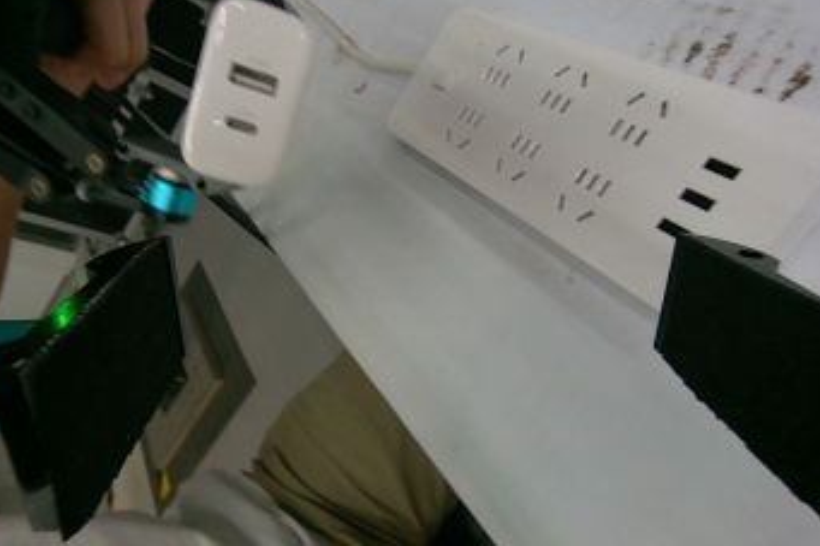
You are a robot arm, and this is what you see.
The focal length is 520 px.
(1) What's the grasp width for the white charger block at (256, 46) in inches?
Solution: 1 inch
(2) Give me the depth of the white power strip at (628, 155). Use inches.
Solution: 9 inches
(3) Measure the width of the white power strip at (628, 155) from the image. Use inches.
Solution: 4 inches
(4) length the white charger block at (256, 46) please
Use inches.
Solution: 2 inches
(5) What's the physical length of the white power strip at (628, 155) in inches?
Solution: 8 inches
